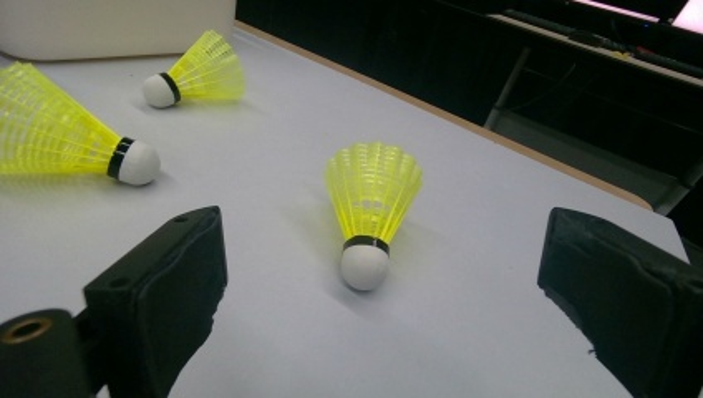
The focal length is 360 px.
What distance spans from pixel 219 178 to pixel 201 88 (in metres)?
0.119

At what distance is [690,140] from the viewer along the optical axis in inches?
54.34

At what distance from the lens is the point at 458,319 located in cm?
20.1

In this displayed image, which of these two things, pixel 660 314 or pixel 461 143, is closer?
pixel 660 314

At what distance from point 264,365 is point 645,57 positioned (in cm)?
158.1

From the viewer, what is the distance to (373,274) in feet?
0.616

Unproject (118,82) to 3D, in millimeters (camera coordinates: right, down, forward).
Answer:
(-216, -109, 333)

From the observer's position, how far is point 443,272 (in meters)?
0.230

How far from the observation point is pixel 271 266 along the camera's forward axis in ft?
0.654

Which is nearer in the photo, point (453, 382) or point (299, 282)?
point (453, 382)

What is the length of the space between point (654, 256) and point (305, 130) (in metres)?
0.308

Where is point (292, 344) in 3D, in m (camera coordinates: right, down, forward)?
(-0.027, 0.066, 0.164)

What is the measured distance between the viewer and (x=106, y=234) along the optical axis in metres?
0.190

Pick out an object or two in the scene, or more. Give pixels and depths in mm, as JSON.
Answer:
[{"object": "bin", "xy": [108, 25], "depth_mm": 345}]

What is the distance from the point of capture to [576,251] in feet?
0.259

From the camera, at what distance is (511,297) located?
0.742ft

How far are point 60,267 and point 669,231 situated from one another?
0.504m

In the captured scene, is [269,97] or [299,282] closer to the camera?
[299,282]
